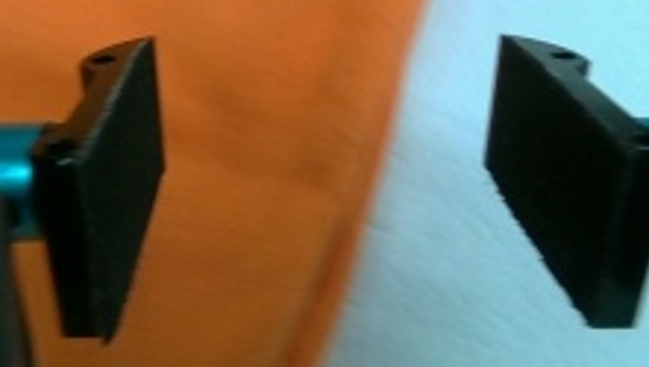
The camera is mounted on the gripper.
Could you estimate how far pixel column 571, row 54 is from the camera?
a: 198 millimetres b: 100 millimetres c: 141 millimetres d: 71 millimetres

b

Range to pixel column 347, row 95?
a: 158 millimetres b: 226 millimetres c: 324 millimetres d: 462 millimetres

a

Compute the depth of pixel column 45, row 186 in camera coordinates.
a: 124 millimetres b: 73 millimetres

b

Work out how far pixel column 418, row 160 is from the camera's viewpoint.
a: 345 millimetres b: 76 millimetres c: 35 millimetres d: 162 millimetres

d

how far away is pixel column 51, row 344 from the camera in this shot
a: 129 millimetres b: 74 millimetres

a

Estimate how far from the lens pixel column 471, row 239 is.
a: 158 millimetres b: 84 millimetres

a

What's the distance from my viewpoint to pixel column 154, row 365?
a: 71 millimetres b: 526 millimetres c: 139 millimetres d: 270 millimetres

c

